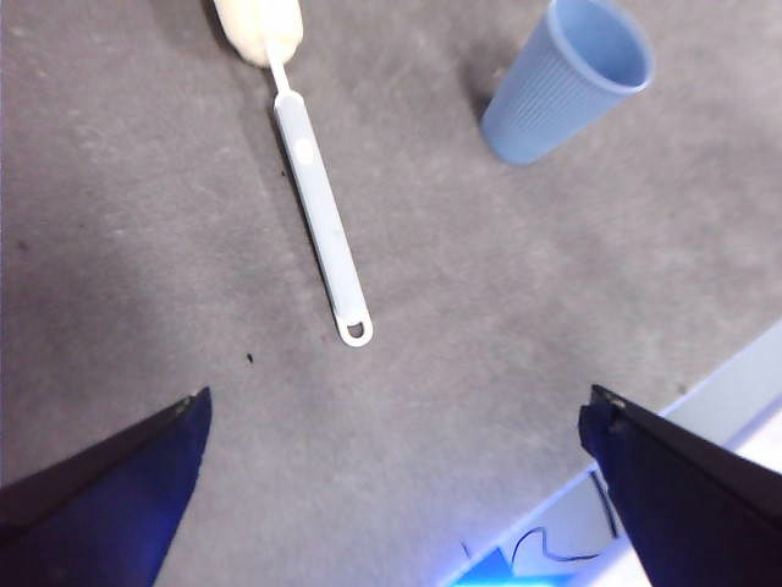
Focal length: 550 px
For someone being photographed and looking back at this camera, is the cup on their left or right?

Left.

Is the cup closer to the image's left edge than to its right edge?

No.

